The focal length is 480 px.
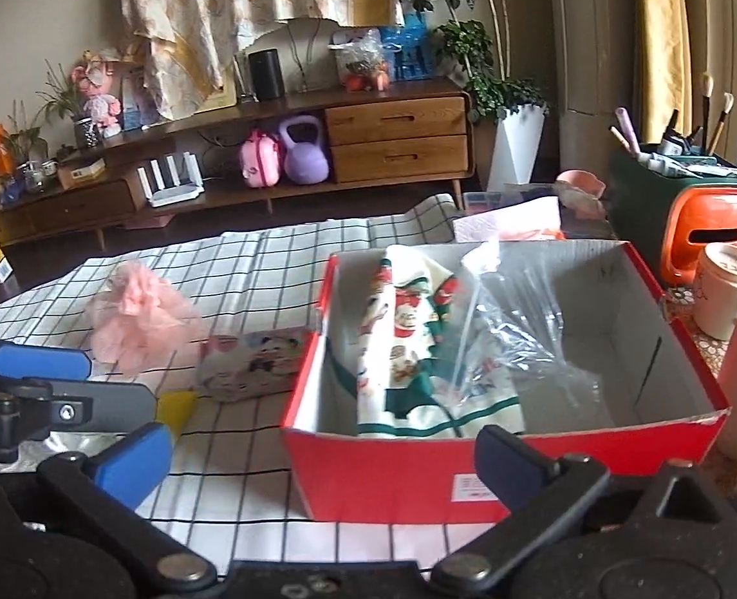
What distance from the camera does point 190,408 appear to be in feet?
1.38

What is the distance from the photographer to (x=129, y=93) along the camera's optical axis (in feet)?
5.89

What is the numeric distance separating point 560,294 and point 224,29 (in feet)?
5.69

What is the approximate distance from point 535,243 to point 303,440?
26.8cm

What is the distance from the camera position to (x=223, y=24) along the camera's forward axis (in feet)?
5.22

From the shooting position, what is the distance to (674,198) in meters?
0.42

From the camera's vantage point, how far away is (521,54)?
1.62 meters

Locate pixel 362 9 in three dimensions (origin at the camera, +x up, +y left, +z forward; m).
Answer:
(1.103, 0.000, 1.588)

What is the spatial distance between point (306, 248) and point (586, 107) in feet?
4.58

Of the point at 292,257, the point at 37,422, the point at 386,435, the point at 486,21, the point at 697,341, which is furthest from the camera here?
the point at 486,21

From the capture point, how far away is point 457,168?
1.73 m

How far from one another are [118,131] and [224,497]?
2034mm

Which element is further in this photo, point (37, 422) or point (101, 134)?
point (101, 134)

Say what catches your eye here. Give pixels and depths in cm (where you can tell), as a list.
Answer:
- red box (465, 477)
- printed cloth (401, 329): 35.1 cm

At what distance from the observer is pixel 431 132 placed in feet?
5.40

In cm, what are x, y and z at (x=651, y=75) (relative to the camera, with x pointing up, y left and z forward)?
(71.8, -92.2, 122.6)

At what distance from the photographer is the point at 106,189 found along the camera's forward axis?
68.59 inches
